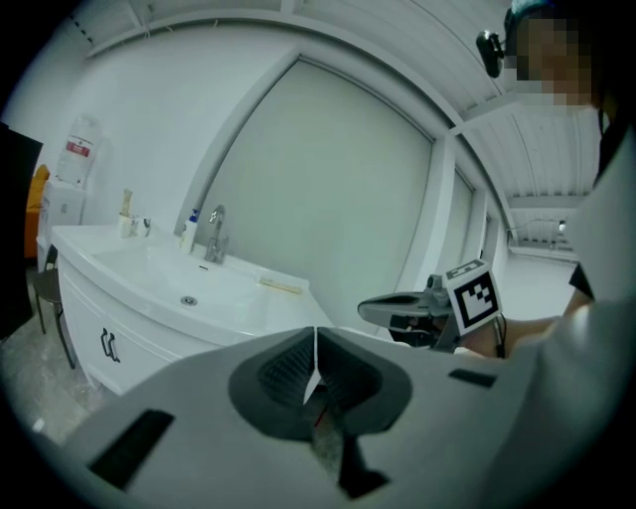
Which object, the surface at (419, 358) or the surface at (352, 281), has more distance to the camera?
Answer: surface at (352, 281)
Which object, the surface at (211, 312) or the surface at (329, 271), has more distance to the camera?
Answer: surface at (329, 271)
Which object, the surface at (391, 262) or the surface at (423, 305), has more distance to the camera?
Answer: surface at (391, 262)
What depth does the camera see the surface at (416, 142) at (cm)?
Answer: 113.8
